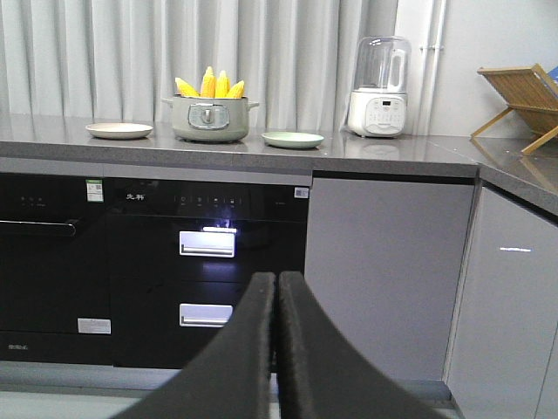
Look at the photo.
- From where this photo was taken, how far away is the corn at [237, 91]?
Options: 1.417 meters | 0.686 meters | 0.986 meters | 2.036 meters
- 1.417 meters
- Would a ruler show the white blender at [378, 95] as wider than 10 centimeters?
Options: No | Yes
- Yes
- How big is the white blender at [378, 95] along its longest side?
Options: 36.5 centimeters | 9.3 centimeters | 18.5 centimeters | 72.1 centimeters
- 36.5 centimeters
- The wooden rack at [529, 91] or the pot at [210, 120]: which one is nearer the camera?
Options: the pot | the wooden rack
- the pot
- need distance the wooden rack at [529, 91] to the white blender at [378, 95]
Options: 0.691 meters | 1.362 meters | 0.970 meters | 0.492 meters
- 0.492 meters
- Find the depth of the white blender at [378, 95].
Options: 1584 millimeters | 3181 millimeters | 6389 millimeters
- 1584 millimeters
